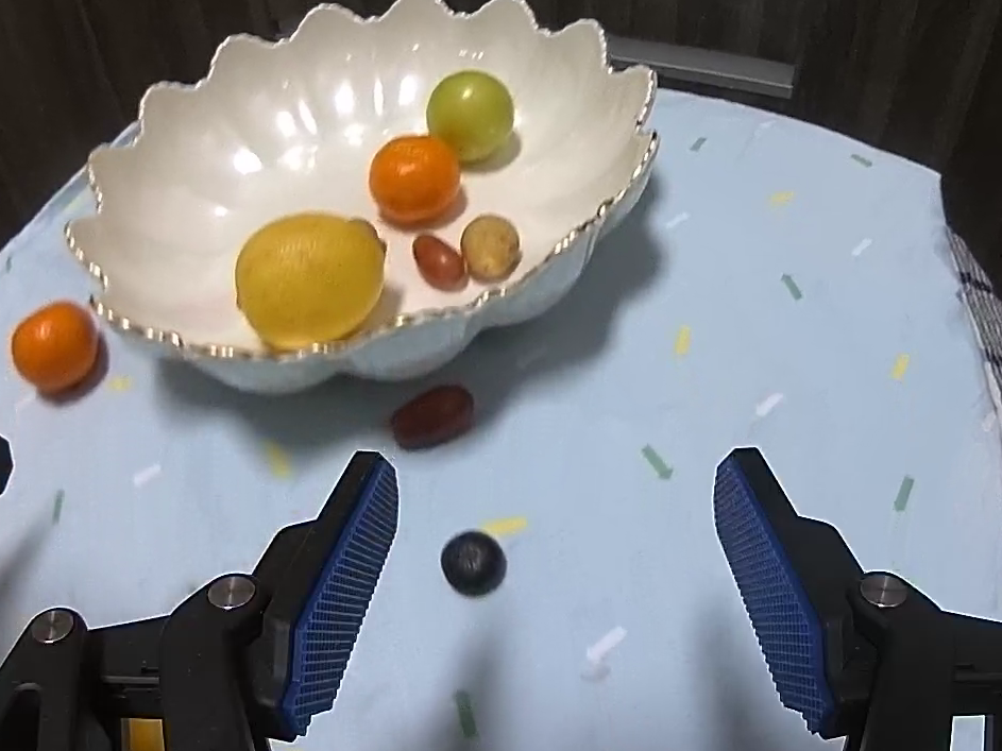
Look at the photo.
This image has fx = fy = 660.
**If the small dark round fruit seen at (471, 562) were pushed straight toward the lemon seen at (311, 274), which way would it move from the camera's view, right or left?**
left

**If you ran a tape measure from the lens to each object, which of the tangerine seen at (412, 174) or the small dark round fruit seen at (471, 562) would give the smaller reading?**
the small dark round fruit

**Which side edge of the image, right or left, would the lemon reach if pushed sideways along the longest route out?**
right

